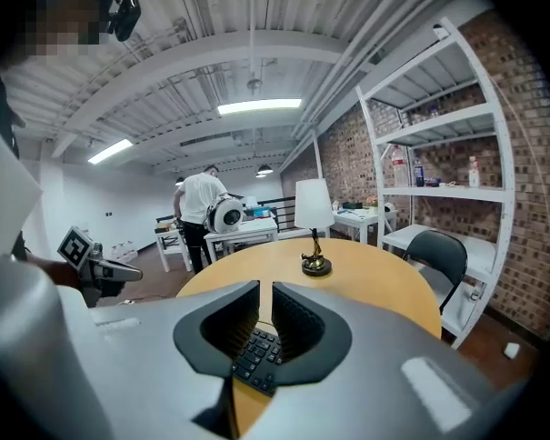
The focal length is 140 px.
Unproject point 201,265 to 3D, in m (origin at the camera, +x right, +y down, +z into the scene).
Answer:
(-1.025, 0.642, 1.722)

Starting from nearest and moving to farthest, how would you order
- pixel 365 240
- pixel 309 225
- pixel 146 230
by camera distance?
pixel 309 225
pixel 365 240
pixel 146 230

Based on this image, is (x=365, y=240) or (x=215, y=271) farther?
(x=365, y=240)

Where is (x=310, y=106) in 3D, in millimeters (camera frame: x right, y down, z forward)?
(663, -2010, 1977)

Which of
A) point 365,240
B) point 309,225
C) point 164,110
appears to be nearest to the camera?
point 309,225

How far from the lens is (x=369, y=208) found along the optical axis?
1547 mm

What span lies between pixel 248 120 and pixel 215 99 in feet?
2.756

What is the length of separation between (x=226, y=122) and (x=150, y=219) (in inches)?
162.69

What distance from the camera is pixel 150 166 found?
3697 mm

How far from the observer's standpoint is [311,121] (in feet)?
8.203

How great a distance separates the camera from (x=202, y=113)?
209.0 cm

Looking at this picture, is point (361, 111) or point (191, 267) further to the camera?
point (191, 267)

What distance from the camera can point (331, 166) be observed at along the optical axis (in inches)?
109.06

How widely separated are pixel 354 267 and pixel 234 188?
17.985 ft

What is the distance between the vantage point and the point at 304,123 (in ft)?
8.387

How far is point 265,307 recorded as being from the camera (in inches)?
16.25

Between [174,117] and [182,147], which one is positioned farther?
[182,147]

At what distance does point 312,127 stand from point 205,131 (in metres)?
2.484

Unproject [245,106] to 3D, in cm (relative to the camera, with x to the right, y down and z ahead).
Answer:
(-38.7, -158.0, 153.7)

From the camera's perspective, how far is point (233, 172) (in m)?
5.274

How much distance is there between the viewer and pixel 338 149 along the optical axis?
237.0 centimetres

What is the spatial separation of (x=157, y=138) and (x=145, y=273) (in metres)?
3.075

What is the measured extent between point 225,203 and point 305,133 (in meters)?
3.346
